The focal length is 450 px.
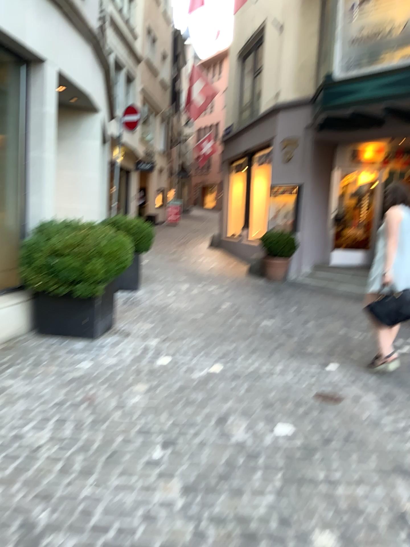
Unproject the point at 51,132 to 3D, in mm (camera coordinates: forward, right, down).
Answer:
(4711, -1590, -1403)

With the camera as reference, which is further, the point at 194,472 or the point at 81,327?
the point at 81,327

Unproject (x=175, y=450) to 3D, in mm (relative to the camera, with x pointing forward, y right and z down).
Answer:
(2566, -165, 1038)

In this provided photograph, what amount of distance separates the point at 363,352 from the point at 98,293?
250 cm

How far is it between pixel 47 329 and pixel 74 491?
248cm

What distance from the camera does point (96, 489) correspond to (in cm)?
214

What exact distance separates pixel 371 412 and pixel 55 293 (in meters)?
2.87

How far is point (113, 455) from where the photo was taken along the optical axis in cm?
246

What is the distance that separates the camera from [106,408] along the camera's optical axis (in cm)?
299

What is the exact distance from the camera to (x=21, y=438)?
257 centimetres

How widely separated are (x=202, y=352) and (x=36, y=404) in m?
1.73

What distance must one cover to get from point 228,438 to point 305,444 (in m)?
0.47

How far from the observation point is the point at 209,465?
96.6 inches

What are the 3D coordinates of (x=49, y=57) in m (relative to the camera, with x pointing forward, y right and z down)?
(4.57, -1.57, -2.12)

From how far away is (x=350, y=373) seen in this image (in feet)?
12.3

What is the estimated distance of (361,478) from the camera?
2410 millimetres

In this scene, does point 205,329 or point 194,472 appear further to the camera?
point 205,329

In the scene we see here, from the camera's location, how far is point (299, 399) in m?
3.36

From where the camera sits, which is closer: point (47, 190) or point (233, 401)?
point (233, 401)

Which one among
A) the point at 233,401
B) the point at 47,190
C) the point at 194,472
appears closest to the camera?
the point at 194,472

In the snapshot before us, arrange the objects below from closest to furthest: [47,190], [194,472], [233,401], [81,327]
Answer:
[194,472], [233,401], [81,327], [47,190]

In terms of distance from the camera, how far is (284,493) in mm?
2262

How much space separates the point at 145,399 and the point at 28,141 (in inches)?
109
